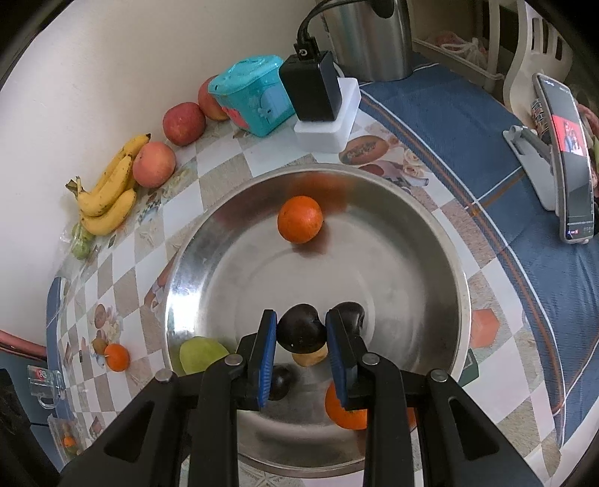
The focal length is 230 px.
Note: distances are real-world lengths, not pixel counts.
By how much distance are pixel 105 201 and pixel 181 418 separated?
1.234 feet

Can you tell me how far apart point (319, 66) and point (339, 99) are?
56 millimetres

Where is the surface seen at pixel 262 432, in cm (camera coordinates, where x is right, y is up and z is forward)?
(-2.7, -13.3, 13.7)

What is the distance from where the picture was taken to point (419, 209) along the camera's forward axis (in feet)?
0.44

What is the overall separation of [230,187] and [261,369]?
8.29 inches

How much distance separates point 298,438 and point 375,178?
0.20 metres

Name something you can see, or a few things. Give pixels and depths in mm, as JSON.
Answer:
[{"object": "dark plum", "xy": [301, 332], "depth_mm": 109}, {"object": "orange", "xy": [300, 219], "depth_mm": 163}]

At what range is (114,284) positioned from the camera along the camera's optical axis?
0.26m

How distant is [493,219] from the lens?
141 mm

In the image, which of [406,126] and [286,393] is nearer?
[286,393]

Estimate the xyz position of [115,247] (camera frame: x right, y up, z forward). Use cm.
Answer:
(-30.1, 1.8, 28.9)

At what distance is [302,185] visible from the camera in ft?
0.59

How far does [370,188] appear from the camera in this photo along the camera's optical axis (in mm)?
156

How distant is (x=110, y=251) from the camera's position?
0.29 metres

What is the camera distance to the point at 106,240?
31.5 cm

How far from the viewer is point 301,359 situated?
0.14m

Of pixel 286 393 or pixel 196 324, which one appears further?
pixel 196 324
